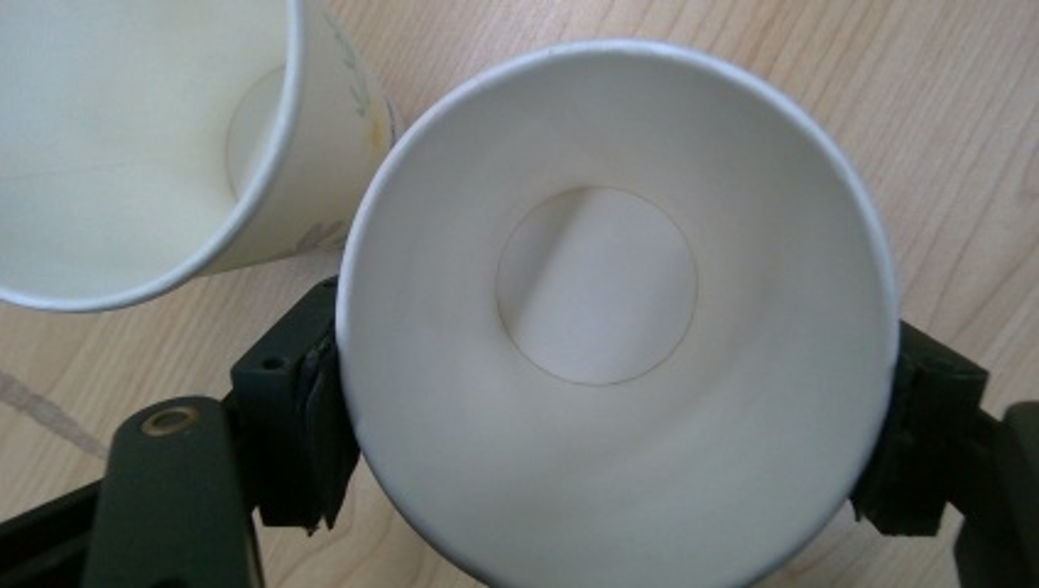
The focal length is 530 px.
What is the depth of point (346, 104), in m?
0.094
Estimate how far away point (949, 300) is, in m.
0.138
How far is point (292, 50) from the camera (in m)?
0.071
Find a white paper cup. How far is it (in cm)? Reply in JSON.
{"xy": [613, 319], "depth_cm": 13.1}
